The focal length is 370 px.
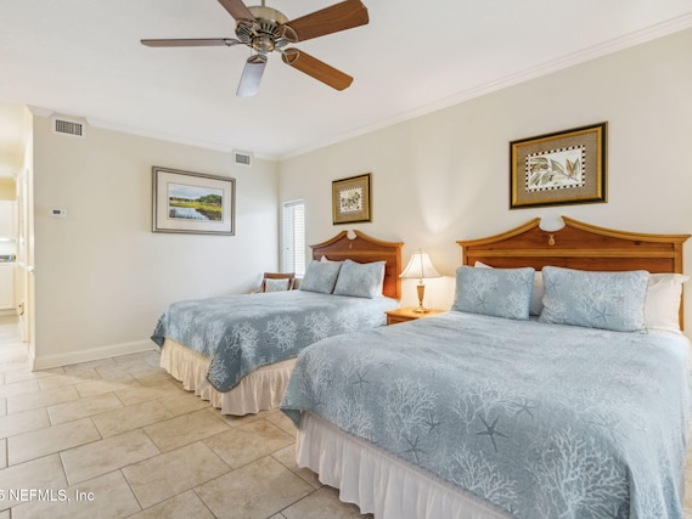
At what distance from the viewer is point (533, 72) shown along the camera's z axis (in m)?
2.98

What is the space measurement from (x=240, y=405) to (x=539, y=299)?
236cm

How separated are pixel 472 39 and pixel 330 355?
235cm

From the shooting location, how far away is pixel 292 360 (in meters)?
3.04

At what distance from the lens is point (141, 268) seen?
4490 mm

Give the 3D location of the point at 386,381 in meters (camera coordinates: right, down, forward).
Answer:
(0.17, 0.52, 1.57)

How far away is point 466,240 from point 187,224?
3507 millimetres

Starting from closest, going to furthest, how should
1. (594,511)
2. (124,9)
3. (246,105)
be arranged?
(594,511), (124,9), (246,105)

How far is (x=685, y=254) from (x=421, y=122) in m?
2.48

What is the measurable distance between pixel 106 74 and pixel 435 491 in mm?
3742

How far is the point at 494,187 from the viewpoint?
328 cm

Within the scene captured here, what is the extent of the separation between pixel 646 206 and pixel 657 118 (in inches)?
23.3

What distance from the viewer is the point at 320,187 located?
508cm

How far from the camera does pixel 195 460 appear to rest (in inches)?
86.9

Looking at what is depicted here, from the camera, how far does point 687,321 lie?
2.38m

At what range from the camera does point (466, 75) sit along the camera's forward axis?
10.2 ft

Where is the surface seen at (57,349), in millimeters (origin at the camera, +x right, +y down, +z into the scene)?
(-3068, 959, 3928)

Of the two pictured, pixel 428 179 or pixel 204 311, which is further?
pixel 428 179

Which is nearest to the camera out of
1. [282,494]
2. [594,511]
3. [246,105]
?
[594,511]

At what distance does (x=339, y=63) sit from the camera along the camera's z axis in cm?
287

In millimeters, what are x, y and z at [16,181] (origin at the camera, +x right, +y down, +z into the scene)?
(-6159, -1454, 6904)

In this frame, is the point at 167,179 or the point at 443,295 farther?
the point at 167,179
